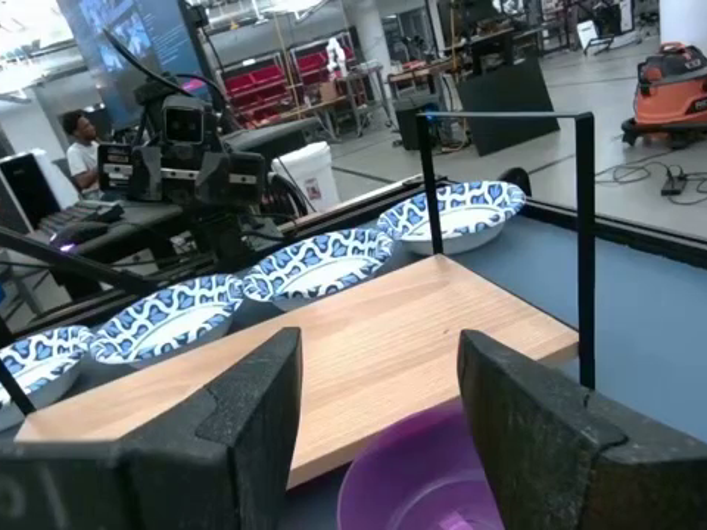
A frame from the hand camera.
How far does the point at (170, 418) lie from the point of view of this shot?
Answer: 0.06 metres
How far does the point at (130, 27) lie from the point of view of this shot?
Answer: 1.27 metres
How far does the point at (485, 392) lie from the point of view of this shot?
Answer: 0.09 metres
